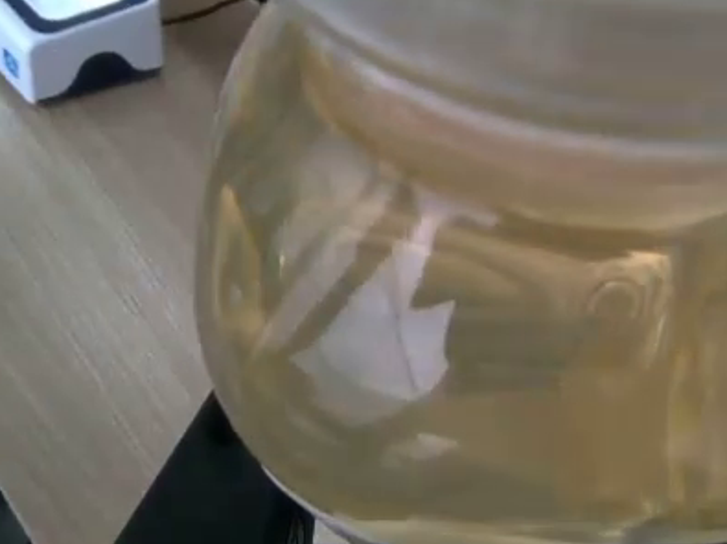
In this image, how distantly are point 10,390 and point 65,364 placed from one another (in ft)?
0.10

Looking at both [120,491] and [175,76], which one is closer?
[120,491]

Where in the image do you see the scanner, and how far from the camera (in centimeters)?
(56,21), 47.3 centimeters

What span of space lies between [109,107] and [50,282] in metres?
0.18

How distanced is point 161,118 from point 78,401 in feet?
0.87

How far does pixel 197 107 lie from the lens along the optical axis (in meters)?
0.56

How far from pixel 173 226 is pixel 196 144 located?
0.10m

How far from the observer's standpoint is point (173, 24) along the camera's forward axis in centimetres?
63.0

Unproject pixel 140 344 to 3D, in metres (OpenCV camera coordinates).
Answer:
(-0.143, 0.047, 0.410)

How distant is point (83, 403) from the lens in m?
0.38

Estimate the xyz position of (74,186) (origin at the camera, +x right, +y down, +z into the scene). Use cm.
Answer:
(-21.0, -6.3, 47.1)

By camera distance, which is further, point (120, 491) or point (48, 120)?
point (48, 120)

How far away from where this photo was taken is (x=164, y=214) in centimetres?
47.9

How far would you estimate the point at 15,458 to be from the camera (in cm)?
35.0

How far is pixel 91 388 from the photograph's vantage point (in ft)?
1.26

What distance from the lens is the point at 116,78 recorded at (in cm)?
51.1

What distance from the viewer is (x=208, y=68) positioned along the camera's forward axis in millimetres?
604
